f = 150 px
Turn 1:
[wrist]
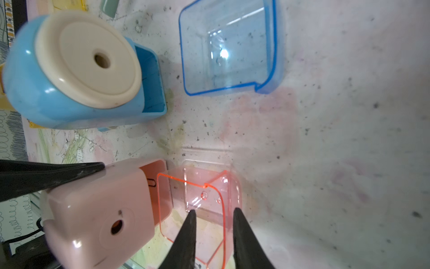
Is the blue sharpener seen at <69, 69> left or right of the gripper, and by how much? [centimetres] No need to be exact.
left 7
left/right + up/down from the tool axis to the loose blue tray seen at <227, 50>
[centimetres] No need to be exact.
right 1, up 9
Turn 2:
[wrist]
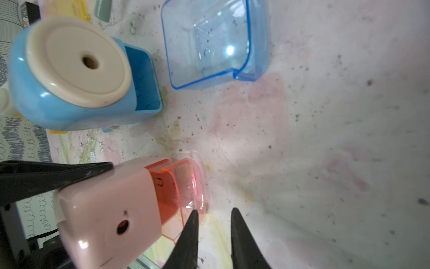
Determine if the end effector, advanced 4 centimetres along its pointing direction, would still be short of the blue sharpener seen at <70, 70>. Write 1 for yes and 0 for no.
0
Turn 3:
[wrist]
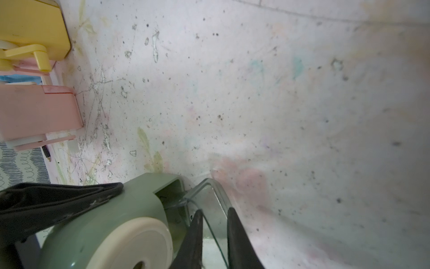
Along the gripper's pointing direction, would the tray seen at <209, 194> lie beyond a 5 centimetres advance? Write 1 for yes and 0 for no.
0
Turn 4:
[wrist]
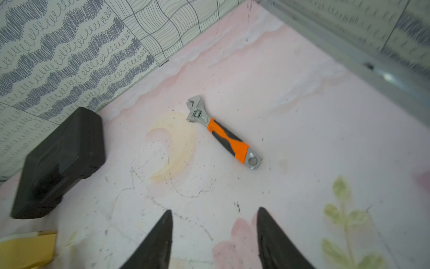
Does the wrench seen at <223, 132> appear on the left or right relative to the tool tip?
right
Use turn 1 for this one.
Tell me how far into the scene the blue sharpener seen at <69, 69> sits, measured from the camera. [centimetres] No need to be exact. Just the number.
7
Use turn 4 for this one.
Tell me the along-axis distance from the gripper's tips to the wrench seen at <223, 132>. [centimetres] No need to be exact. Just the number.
17
